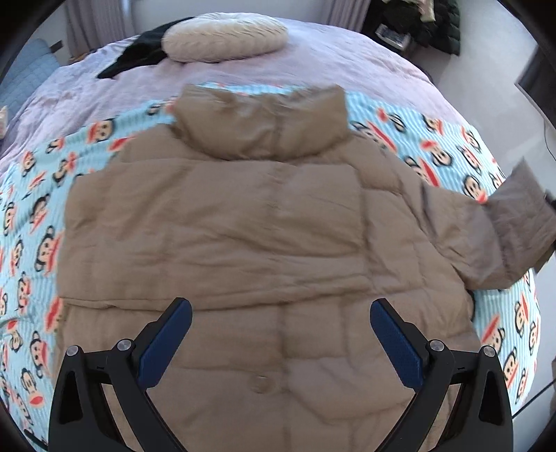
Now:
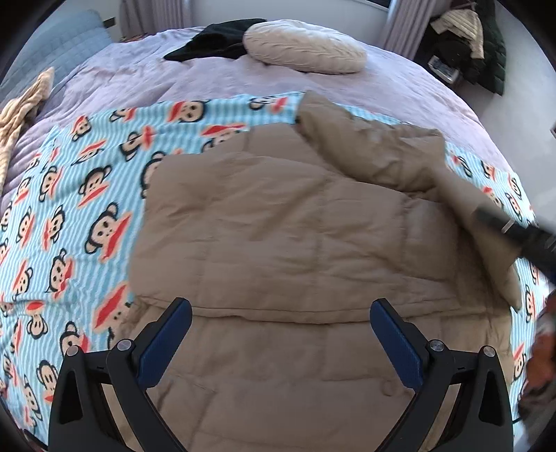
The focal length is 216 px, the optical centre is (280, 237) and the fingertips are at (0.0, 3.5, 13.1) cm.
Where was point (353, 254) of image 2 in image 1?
[202, 238]
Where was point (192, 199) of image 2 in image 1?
[86, 213]
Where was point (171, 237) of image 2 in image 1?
[74, 247]
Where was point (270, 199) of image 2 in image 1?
[133, 200]
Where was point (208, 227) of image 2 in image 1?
[96, 234]
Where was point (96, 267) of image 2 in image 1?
[43, 281]
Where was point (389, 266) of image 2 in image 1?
[250, 247]
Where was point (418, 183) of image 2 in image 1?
[305, 147]
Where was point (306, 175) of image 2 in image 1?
[160, 170]
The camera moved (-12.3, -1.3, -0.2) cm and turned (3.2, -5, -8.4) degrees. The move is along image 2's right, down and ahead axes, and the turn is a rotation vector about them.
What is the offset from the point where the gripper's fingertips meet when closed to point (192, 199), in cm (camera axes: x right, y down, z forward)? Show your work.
Match in image 1: (86, 213)
Lens distortion: too large to triangulate
Estimated depth: about 20.1 cm
Right of the camera: about -8.8 cm
Down from the camera: about -3.8 cm
Offset = (right, down, depth) - fingertips = (-8.8, -3.8, 20.1) - (0.0, 3.5, 13.1) = (-8.8, -7.3, 7.0) cm
Between the fingers? no
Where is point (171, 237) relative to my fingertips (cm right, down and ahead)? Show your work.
Match in image 1: (74, 247)
Lens distortion: too large to triangulate
Estimated depth: about 18.9 cm
Right of the camera: about -10.5 cm
Down from the camera: about 0.0 cm
Offset = (right, down, depth) - fingertips = (-10.5, 0.0, 18.9) - (0.0, 3.5, 13.1) = (-10.5, -3.5, 5.8) cm
Between the fingers? no
